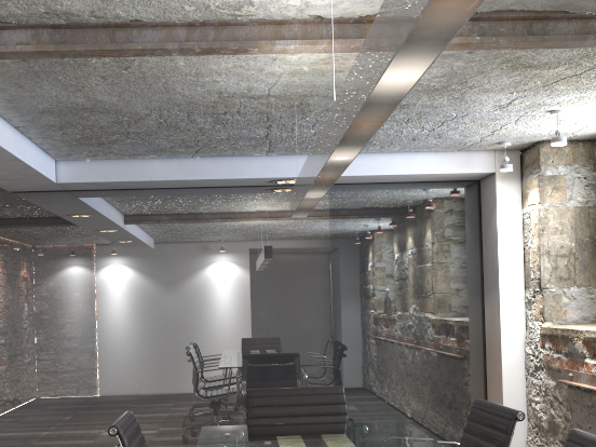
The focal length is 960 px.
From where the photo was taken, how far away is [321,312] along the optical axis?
624cm

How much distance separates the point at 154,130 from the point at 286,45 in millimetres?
1983

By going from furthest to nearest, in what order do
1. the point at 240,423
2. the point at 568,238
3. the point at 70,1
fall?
the point at 240,423, the point at 568,238, the point at 70,1

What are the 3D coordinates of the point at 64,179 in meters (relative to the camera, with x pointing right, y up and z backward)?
(-1.42, 0.26, -5.80)

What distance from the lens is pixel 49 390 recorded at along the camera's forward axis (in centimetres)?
609

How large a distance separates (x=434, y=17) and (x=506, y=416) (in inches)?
95.7

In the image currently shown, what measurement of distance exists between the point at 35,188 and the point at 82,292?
0.73 metres

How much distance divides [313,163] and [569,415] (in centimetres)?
278

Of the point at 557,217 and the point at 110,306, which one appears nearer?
the point at 557,217

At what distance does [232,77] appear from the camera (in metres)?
3.85

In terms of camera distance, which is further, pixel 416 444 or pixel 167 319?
pixel 167 319

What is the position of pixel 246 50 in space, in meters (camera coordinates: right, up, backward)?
(-0.17, 0.55, -3.11)

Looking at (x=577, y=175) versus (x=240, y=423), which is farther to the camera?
(x=240, y=423)

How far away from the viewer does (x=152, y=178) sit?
5.83 metres

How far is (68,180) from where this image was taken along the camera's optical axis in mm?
5799

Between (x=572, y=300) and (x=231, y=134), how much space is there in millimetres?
2220

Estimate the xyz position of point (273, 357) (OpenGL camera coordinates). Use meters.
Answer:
(-0.16, -0.88, -6.20)

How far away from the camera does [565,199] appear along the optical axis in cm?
566

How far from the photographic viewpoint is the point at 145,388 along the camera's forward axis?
6.13m

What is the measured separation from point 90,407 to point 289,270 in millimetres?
1571

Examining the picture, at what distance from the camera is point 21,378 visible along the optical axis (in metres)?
6.08

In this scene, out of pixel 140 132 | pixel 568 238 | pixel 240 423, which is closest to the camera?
pixel 140 132

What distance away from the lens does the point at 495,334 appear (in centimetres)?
603
